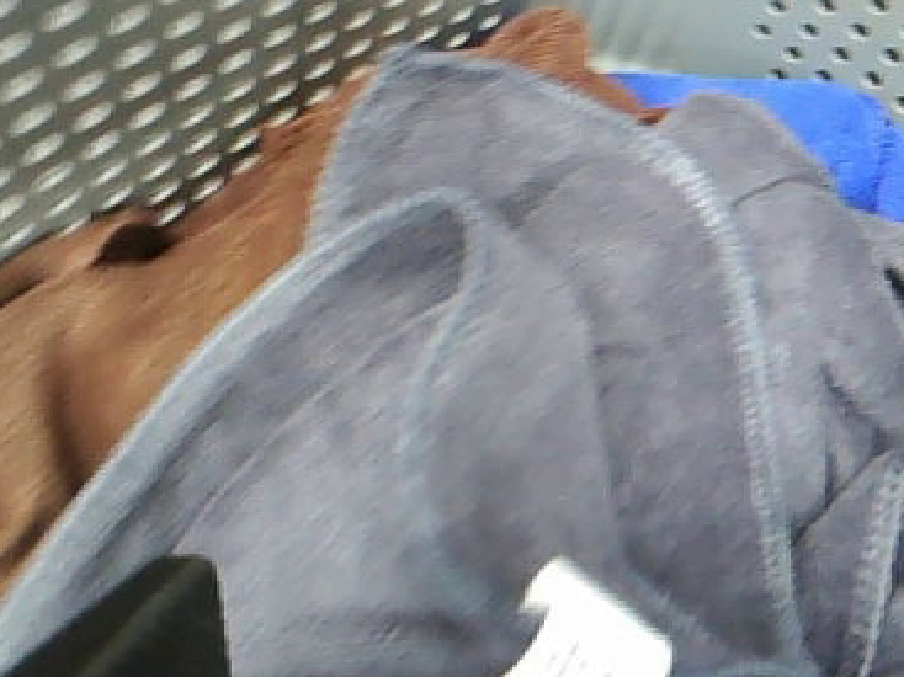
After spinning the image half a turn, is the brown cloth at 13,395 on the left-hand side?
(A) yes
(B) no
Answer: (B)
Which half of the picture (right or left) would you mask so that the part of the brown cloth at 13,395 disappears?
(A) right
(B) left
Answer: (B)
